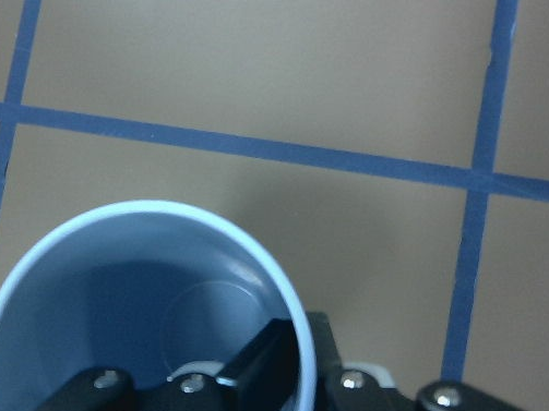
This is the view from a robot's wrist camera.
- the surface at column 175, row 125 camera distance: 26 cm
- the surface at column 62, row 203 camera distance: 25 cm
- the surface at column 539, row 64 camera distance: 25 cm
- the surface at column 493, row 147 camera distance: 24 cm
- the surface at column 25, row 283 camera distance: 14 cm
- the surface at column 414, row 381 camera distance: 23 cm
